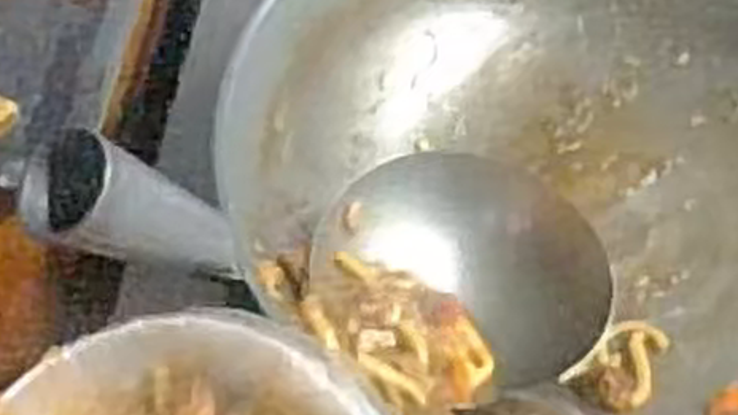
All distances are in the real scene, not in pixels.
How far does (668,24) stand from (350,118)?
17.0cm

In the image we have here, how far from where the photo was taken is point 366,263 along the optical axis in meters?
0.538

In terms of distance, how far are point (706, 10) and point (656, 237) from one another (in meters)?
0.127

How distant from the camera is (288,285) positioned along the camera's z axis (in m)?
0.498

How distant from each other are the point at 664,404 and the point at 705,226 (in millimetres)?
99

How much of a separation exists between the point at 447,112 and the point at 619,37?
0.097m

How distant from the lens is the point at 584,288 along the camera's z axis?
0.521m

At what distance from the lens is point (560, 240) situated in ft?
1.711

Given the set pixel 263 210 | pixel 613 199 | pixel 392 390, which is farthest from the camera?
pixel 613 199

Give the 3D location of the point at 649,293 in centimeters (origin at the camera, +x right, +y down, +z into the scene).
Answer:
(12.4, 3.8, 56.4)

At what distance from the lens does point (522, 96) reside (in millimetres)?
625

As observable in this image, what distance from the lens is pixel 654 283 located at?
0.567m

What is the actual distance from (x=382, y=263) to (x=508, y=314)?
62 millimetres

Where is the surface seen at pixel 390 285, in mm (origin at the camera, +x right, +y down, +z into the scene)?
(9, 32, 533)

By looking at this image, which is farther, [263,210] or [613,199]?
[613,199]

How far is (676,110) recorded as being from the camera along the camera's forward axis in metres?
0.620

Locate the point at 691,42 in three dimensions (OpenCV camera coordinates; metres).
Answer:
(0.161, -0.082, 0.630)

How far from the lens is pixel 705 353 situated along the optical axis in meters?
0.544

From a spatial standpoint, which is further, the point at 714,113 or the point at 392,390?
the point at 714,113

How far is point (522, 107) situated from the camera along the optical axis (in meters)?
0.624

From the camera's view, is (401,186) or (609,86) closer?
(401,186)

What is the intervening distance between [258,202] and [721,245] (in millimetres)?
212

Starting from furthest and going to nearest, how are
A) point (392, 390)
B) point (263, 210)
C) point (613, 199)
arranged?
point (613, 199) → point (263, 210) → point (392, 390)
